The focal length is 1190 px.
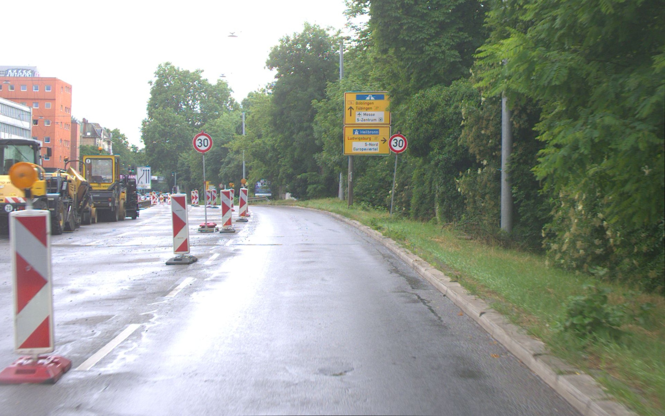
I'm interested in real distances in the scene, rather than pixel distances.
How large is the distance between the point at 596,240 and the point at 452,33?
25857 mm

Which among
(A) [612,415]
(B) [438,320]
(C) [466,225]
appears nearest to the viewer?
(A) [612,415]

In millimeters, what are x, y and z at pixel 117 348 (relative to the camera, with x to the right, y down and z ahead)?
(-1861, 1255, 10377)

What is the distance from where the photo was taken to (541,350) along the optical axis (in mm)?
9586

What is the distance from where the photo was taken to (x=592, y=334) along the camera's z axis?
9.73m

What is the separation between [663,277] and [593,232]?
5.04ft

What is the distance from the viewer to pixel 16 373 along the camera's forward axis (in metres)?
8.67

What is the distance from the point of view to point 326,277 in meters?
17.7

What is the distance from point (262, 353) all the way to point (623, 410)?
148 inches

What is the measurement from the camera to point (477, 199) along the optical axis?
35954mm

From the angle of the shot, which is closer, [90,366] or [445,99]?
[90,366]

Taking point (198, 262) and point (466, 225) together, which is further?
point (466, 225)

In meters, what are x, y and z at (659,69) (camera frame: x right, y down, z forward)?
(3.21, -1.29, 11.56)

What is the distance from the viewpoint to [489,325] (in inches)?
479

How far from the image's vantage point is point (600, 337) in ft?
31.3

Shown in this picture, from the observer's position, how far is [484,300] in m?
13.5

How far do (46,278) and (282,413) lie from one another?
243cm

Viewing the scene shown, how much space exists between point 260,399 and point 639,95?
5.42 m

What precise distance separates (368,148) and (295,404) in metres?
49.2

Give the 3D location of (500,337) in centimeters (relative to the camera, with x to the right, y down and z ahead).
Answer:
(162, 126, 1130)

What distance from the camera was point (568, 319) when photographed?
10901 mm

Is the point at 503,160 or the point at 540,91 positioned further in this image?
the point at 503,160

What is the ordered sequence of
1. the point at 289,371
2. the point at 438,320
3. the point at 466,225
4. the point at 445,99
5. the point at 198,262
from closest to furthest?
the point at 289,371, the point at 438,320, the point at 198,262, the point at 466,225, the point at 445,99
